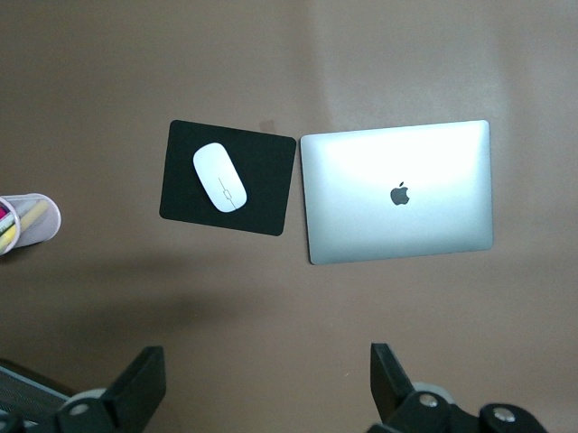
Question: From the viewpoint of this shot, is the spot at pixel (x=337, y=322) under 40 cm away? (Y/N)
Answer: N

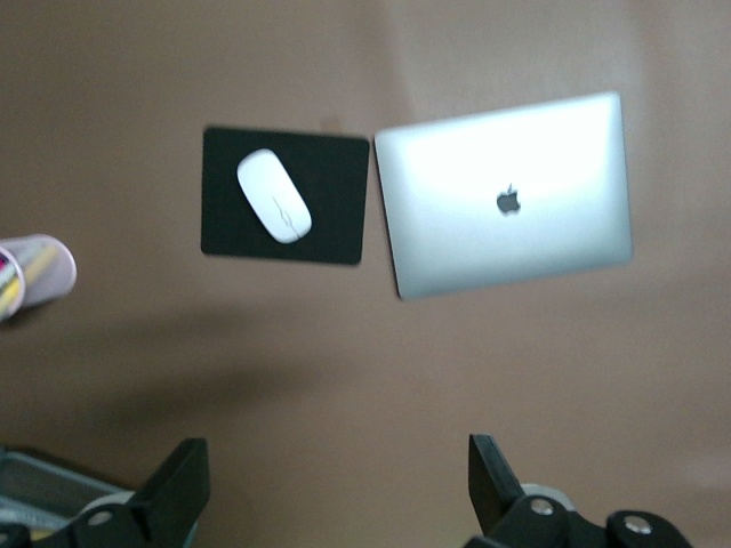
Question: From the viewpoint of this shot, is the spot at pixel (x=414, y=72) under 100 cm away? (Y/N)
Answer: Y

